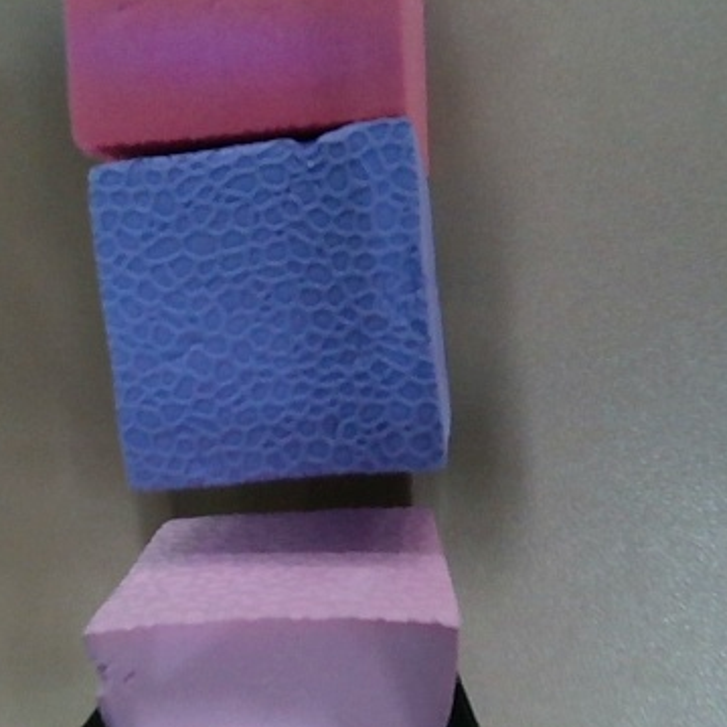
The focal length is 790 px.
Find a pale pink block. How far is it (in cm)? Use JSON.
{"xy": [272, 651], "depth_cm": 12.6}
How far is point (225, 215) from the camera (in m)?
0.134
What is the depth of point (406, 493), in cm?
19.4
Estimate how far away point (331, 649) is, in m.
0.126
